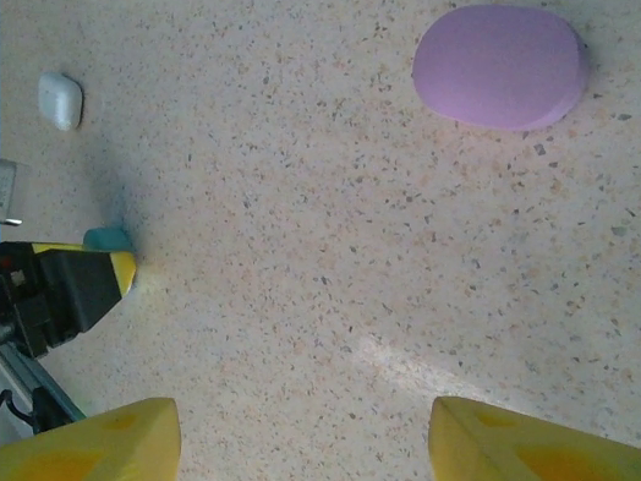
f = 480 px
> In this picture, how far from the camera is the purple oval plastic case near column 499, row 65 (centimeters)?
Looks like 16.4 cm.
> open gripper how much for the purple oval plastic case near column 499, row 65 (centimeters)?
My estimate is 4.1 cm.
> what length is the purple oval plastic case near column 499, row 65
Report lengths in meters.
I make the purple oval plastic case near column 499, row 65 about 0.059 m.
